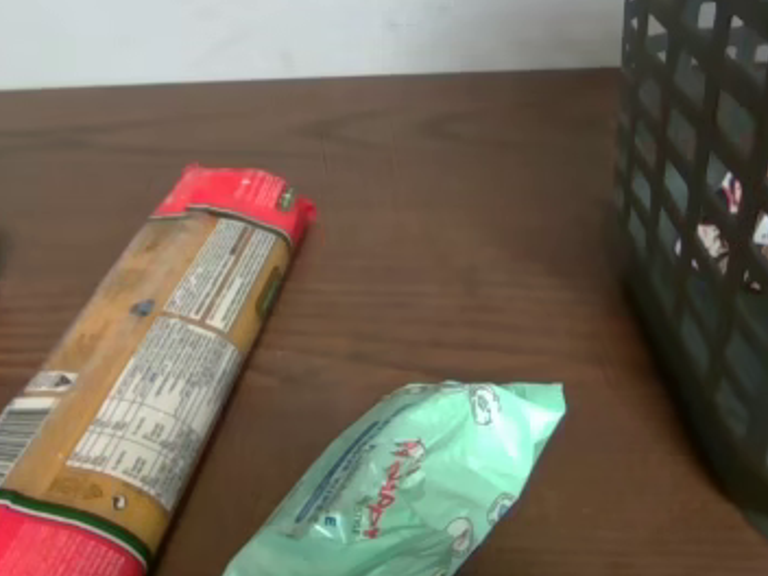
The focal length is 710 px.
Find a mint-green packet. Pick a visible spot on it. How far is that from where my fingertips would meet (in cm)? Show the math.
Where the fingertips would meet: at (318, 472), depth ≈ 9.5 cm
Mint-green packet: at (396, 505), depth ≈ 22.1 cm
Forward = object depth - fingertip depth = 22.1 - 9.5 = 12.6 cm
Right of the fingertips ≈ 2.3 cm
Down from the fingertips ≈ 5.5 cm
Straight-line distance = √(forward² + right² + down²) = √(12.6² + 2.3² + 5.5²) = 13.9 cm
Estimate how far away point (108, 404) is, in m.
0.281
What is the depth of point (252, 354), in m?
0.344
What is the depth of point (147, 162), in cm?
50.9
